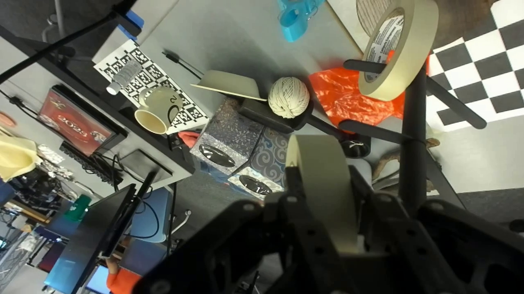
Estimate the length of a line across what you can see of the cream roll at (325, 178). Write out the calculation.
Actual span ≈ 6.6 cm
Endpoints: (302, 135), (357, 238)
Apparent span = √((357 − 302)² + (238 − 135)²) = 117 px
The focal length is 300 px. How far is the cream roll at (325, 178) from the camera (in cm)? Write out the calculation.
Distance from the camera = focal length × actual span ÷ apparent span = 300 × 6.6 ÷ 117 = 16.9 cm
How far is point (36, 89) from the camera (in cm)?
104.7
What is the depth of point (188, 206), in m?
3.774
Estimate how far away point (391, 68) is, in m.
0.296
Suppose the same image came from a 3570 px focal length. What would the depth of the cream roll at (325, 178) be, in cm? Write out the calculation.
Distance from the camera = focal length × actual span ÷ apparent span = 3570 × 6.6 ÷ 117 = 201.4 cm
